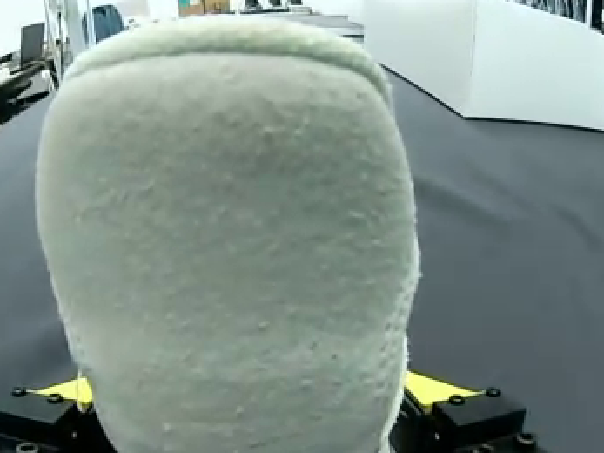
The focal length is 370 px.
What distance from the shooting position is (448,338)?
141 mm

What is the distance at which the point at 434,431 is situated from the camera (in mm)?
73

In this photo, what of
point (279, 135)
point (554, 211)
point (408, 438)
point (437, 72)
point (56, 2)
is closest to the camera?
point (279, 135)

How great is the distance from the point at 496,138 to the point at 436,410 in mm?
330

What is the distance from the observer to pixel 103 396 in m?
0.056

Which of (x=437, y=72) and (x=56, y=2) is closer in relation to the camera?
(x=437, y=72)

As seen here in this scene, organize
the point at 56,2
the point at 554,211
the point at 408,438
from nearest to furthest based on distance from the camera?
the point at 408,438, the point at 554,211, the point at 56,2

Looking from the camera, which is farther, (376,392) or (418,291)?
(418,291)

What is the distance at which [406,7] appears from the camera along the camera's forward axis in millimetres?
440

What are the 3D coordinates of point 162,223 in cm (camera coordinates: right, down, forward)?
(-1.9, 0.0, 4.8)

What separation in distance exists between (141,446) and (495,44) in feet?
1.401

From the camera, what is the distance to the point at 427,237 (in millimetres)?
198

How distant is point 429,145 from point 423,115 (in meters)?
0.086

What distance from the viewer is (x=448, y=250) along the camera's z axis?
0.617 ft

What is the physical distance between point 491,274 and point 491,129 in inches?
9.44

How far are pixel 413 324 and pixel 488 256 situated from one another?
69 mm

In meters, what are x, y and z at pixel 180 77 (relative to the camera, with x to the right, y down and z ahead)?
(-0.016, -0.020, 0.045)

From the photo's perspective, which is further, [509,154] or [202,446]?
[509,154]

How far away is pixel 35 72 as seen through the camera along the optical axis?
147.9 cm

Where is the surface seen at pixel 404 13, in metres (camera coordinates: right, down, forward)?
(0.156, -0.307, 0.451)

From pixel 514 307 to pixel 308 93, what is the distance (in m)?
0.158

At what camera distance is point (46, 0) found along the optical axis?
4.309 ft

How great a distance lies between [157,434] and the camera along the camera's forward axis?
0.057 metres
